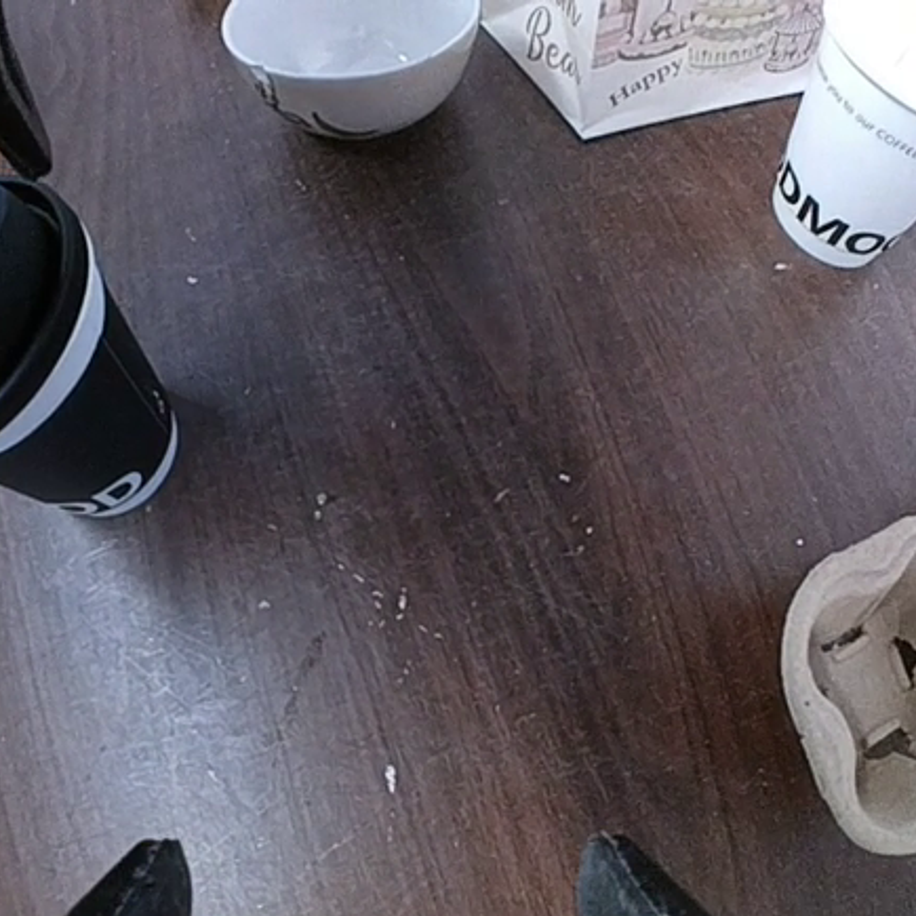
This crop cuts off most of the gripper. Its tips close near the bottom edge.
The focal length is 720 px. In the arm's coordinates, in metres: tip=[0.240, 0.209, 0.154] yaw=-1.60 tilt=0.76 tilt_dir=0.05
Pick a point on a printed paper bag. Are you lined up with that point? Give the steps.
Printed paper bag: pixel (624, 64)
Spot straight below the gripper: (414, 802)
Error right in the image ≈ 0.109 m
Error up in the image ≈ 0.293 m
Image right, in the arm's axes = (cos(yaw), sin(yaw)) = (cos(-1.60), sin(-1.60)) = (-0.029, -1.000)
Image up, in the arm's axes = (-sin(yaw), cos(yaw)) = (1.000, -0.029)
Move = error right * image right + error up * image up = 0.109 * (-0.029, -1.000) + 0.293 * (1.000, -0.029) = (0.290, -0.117) m
Goal = tip + move = (0.240, 0.209) + (0.290, -0.117) = (0.530, 0.092) m
Distance to move = sqrt(0.290^2 + (-0.117)^2) = 0.313 m
Lined up (within 0.02 m)? 0.313 >= 0.02, so no
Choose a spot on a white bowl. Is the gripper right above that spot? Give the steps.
White bowl: pixel (291, 53)
Spot straight below the gripper: (414, 802)
Error right in the image ≈ -0.047 m
Error up in the image ≈ 0.338 m
Image right, in the arm's axes = (cos(yaw), sin(yaw)) = (cos(-1.60), sin(-1.60)) = (-0.029, -1.000)
Image up, in the arm's axes = (-sin(yaw), cos(yaw)) = (1.000, -0.029)
Move = error right * image right + error up * image up = -0.047 * (-0.029, -1.000) + 0.338 * (1.000, -0.029) = (0.339, 0.037) m
Goal = tip + move = (0.240, 0.209) + (0.339, 0.037) = (0.579, 0.246) m
Distance to move = sqrt(0.339^2 + 0.037^2) = 0.341 m
Lined up (within 0.02 m)? 0.341 >= 0.02, so no
